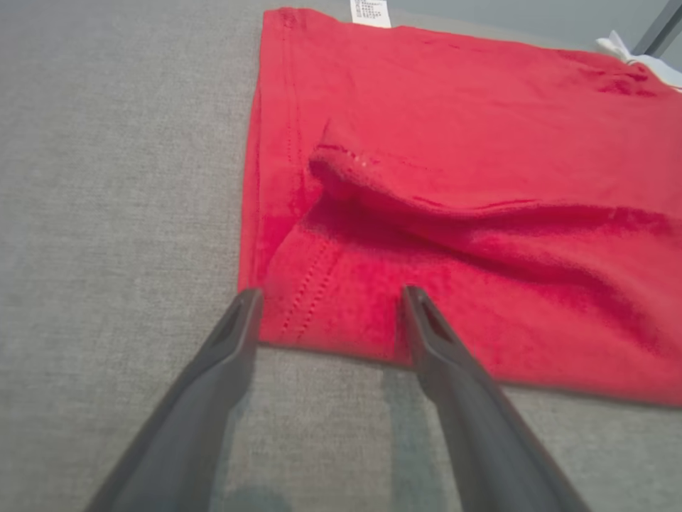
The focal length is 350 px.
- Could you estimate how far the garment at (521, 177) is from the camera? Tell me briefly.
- The garment at (521, 177) has a depth from the camera of 159 mm.
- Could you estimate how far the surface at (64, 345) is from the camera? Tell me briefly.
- The surface at (64, 345) has a depth from the camera of 95 mm.
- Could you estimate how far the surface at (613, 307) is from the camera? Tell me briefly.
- The surface at (613, 307) has a depth from the camera of 116 mm.
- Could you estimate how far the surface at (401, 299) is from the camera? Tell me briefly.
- The surface at (401, 299) has a depth from the camera of 110 mm.
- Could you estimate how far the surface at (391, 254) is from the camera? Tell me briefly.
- The surface at (391, 254) has a depth from the camera of 119 mm.
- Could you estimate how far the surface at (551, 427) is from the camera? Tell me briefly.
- The surface at (551, 427) has a depth from the camera of 105 mm.
